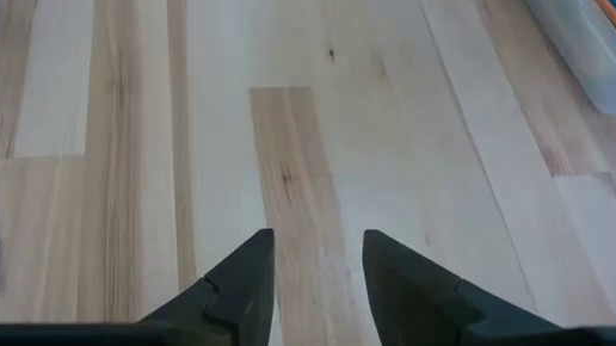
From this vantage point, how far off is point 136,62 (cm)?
21.8 cm
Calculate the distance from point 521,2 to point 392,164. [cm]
19.1 cm
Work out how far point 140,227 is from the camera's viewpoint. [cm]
18.0 cm
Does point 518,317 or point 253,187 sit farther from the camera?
point 253,187
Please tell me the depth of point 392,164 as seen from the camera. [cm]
22.4 cm
